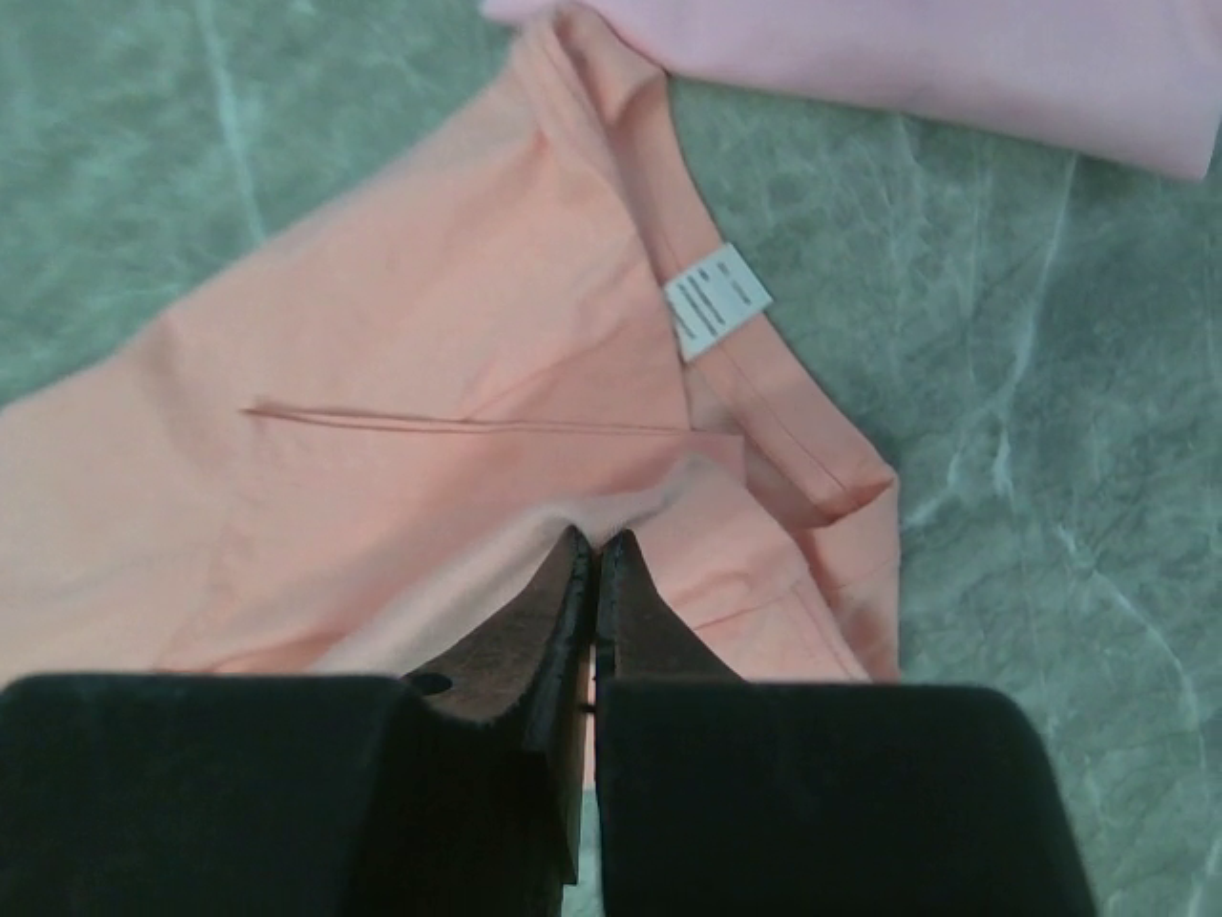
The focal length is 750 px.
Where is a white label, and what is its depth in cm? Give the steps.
Pixel: (718, 295)
Opposite edges: (674, 325), (753, 271)
Span in pixels = √((753 - 674)² + (325 - 271)²) = 96 px
True span ≈ 3.2 cm
Distance = focal length · true span / span in pixels = 750 · 3.2 / 96 = 25.0 cm
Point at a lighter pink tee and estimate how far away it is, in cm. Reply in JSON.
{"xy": [346, 447], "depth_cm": 27.3}
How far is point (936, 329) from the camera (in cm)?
24.8
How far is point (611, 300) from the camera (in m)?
0.256
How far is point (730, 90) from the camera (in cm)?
24.6
